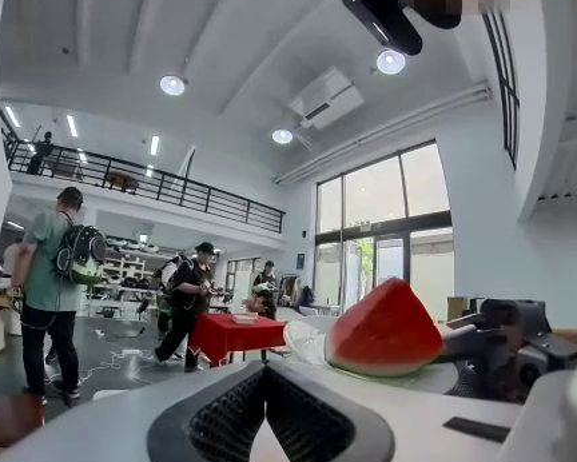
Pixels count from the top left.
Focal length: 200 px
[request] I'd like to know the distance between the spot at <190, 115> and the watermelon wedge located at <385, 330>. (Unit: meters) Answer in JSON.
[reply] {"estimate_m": 6.67}
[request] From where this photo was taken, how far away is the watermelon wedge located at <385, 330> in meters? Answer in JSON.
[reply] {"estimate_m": 0.11}
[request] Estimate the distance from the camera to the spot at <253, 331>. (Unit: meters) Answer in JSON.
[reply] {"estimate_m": 1.52}
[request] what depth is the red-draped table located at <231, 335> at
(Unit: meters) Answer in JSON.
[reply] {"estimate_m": 1.39}
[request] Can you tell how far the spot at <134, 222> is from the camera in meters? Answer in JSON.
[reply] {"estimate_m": 4.10}
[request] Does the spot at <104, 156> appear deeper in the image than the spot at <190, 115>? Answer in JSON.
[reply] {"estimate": false}
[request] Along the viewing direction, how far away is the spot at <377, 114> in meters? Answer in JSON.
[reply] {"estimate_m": 4.51}
